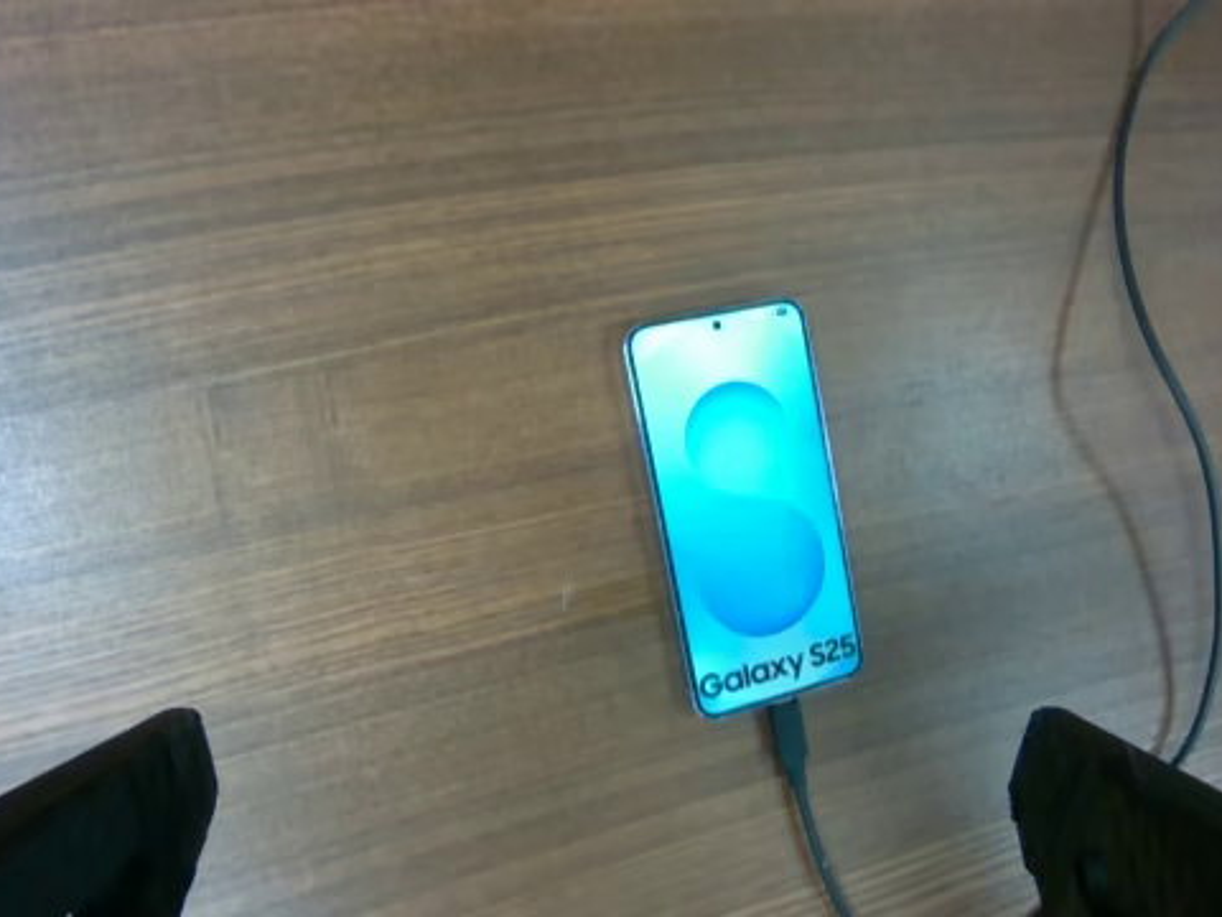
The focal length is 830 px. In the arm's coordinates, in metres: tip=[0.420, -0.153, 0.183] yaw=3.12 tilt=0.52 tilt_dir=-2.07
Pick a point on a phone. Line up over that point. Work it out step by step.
Phone: pixel (724, 370)
Where the gripper would land: (470, 554)
Error right in the picture: about 0.089 m
Error up in the picture: about 0.067 m
Picture right, in the arm's axes = (cos(yaw), sin(yaw)) = (cos(3.12), sin(3.12)) = (-1.000, 0.022)
Picture up, in the arm's axes = (-sin(yaw), cos(yaw)) = (-0.022, -1.000)
Move = error right * picture right + error up * picture up = 0.089 * (-1.000, 0.022) + 0.067 * (-0.022, -1.000) = (-0.090, -0.065) m
New position = tip + move = (0.420, -0.153) + (-0.090, -0.065) = (0.330, -0.218) m
Distance to move = sqrt((-0.090)^2 + (-0.065)^2) = 0.111 m
Lined up before the move (within 0.02 m)? 0.111 >= 0.02, so no
